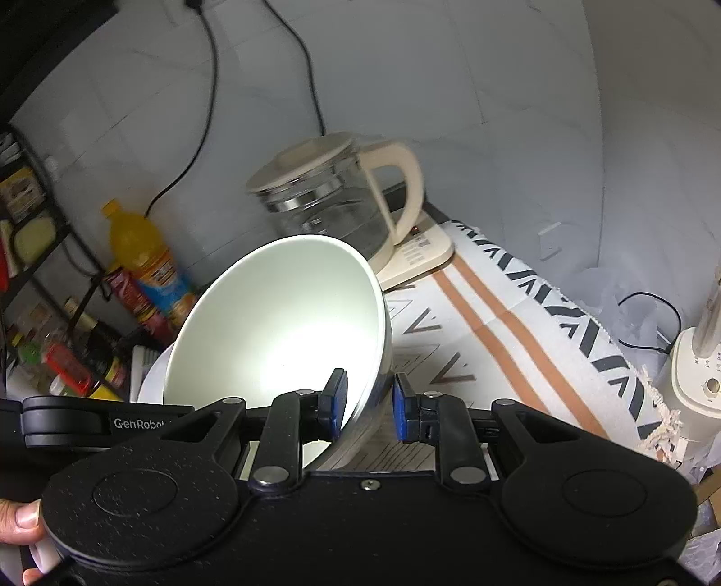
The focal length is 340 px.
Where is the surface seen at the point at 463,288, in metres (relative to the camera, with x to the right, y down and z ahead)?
(0.114, -0.013, 0.401)

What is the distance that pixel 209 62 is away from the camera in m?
0.359

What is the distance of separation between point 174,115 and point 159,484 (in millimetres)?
527

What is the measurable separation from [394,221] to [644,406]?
0.403 m

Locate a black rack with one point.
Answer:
[40,288]

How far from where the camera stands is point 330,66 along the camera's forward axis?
42.1cm

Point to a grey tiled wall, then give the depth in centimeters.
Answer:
(406, 90), 47.8 centimeters

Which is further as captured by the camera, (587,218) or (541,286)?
(587,218)

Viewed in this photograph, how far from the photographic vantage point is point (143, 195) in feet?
1.430

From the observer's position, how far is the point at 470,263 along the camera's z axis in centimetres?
42.6

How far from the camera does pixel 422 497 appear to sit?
5.2 centimetres

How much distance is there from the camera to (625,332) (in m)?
0.722

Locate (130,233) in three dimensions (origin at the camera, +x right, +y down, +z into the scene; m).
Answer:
(-0.353, -0.096, 0.393)

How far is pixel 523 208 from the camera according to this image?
0.694 meters

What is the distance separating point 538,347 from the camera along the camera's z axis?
0.990 ft

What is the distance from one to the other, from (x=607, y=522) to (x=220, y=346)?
208 millimetres

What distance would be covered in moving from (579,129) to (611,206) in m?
0.260

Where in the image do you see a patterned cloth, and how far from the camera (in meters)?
[486, 333], 0.341 meters

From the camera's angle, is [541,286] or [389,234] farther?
[389,234]

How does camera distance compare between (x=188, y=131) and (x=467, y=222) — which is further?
(x=467, y=222)
